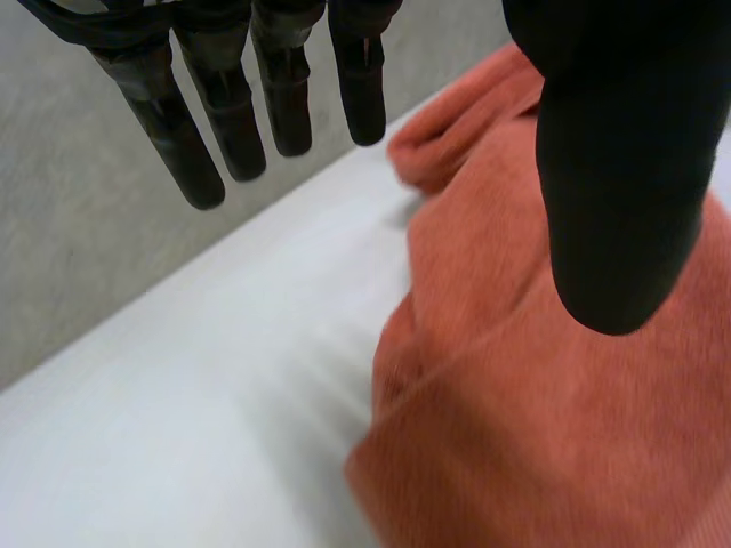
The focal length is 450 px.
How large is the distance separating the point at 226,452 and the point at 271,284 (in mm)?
220

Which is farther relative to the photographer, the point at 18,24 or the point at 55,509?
the point at 18,24

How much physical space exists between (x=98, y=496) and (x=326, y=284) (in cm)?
27.1

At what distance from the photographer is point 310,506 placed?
0.29 metres

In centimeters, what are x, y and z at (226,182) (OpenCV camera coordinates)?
(-21.4, -14.7, 68.4)

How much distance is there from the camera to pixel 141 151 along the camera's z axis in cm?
61.4

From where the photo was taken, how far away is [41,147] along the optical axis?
556 mm

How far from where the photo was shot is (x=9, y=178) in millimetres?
546

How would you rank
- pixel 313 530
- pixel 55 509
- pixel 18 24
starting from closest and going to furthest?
pixel 313 530
pixel 55 509
pixel 18 24

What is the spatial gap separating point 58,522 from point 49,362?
0.32 meters

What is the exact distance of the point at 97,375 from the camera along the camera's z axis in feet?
1.63

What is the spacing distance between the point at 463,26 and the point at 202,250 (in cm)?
64.0

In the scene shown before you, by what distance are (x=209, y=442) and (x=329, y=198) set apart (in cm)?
39.9

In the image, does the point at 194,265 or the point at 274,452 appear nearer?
the point at 274,452

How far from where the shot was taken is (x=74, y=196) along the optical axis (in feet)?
1.92

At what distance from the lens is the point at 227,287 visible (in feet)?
1.82

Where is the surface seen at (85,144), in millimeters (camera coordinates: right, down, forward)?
(-366, -174, 578)

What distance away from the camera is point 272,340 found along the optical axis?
0.44 meters

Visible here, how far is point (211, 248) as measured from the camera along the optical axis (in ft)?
2.19

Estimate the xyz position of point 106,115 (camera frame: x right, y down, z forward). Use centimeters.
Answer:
(-34.1, -21.3, 58.4)

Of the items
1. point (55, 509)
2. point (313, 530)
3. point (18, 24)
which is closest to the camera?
point (313, 530)

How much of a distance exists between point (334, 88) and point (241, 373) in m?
0.53

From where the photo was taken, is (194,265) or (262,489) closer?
(262,489)
